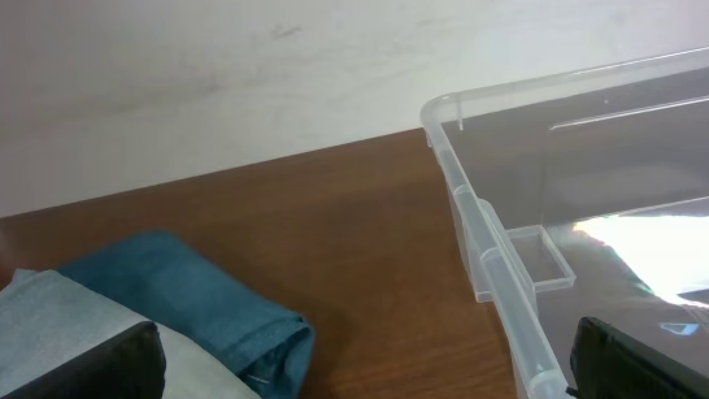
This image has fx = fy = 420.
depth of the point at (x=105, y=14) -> Looks like 54 centimetres.
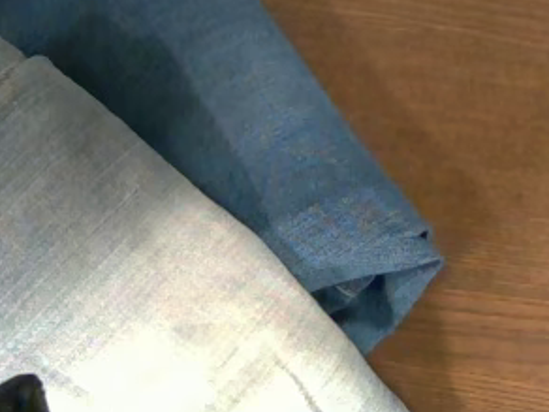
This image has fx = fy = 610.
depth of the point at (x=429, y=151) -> Looks like 31 centimetres.
